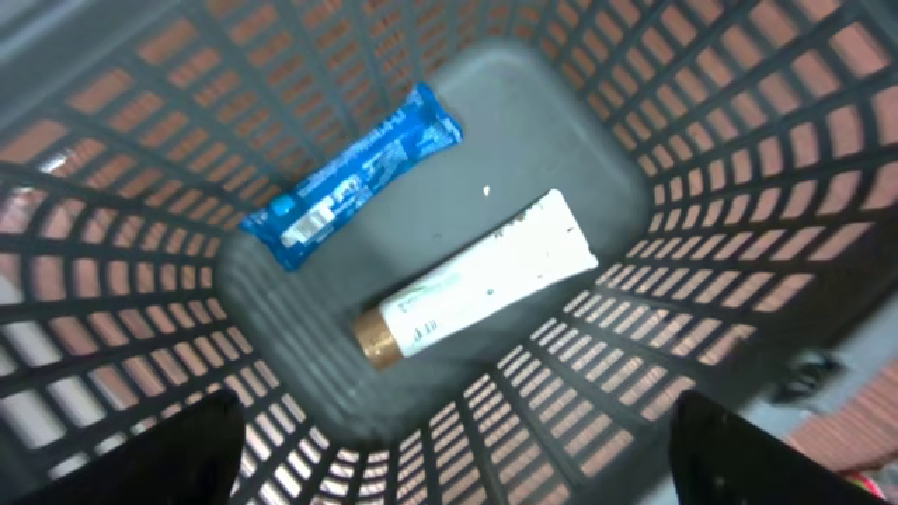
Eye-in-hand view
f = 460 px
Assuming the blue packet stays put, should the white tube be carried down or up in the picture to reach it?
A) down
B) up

B)

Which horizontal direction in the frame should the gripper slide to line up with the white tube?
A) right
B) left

A)

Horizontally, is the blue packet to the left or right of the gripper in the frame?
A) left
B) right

A)

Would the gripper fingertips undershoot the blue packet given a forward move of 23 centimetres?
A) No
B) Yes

B)

